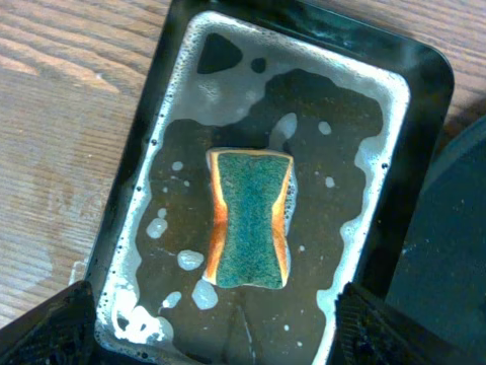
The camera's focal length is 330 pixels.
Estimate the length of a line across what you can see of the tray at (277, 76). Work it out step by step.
Real size: about 18.9 cm
Edge pixels: (124, 150), (402, 241)
Size in the image = sqrt((402 - 124)^2 + (241 - 150)^2) = 293 px
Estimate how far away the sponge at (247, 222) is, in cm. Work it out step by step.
Real size: about 8.7 cm
Edge pixels: (246, 283), (249, 150)
Size in the image = sqrt((249 - 246)^2 + (283 - 150)^2) = 133 px
Distance = focal length * real size / size in the image = 330 * 8.7 / 133 = 21.6 cm
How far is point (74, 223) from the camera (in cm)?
24.0
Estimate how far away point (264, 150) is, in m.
0.240
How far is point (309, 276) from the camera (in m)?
0.243
